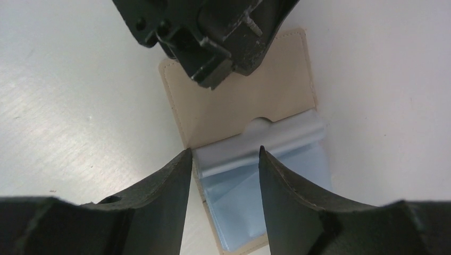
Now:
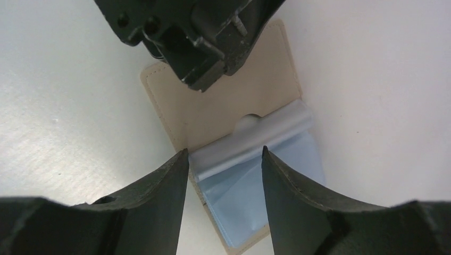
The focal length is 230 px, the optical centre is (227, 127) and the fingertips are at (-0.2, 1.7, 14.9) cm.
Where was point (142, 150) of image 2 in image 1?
[164, 146]
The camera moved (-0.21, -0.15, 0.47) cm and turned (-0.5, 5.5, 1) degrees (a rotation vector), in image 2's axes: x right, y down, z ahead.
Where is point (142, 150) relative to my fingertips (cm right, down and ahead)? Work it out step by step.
In image 1: (164, 146)
Lens distortion: small
Corrected for the turn = (164, 146) rotated by (0.5, -5.5, -1) degrees = (140, 146)
Disparity in y = 146 - 150 = -4 px, too small to triangulate
Depth by eye ≈ 14.6 cm
Right of the camera = (x - centre x) × depth / focal length = (142 - 227) × 14.6 / 230 = -5.4 cm
Down from the camera = (y - centre y) × depth / focal length = (150 - 127) × 14.6 / 230 = 1.5 cm
From the fingertips = (right, down, depth) - fingertips = (-5.4, 1.5, 14.6) - (-0.2, 1.7, 14.9) = (-5.2, -0.2, -0.3) cm
Between the fingers? no
